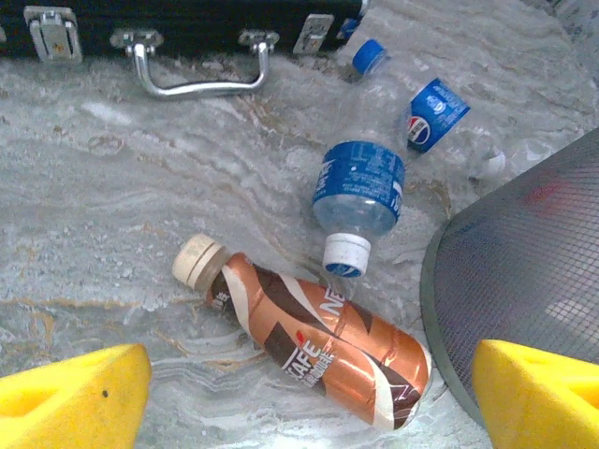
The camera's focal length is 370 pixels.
Which side of the cream cap @ (197, 262), left or right in the camera view, faces away from the blue cap @ (369, 56)?

left

Reading the image from left to right, which do you come to first, the cream cap @ (197, 262) or the blue cap @ (369, 56)?

the cream cap

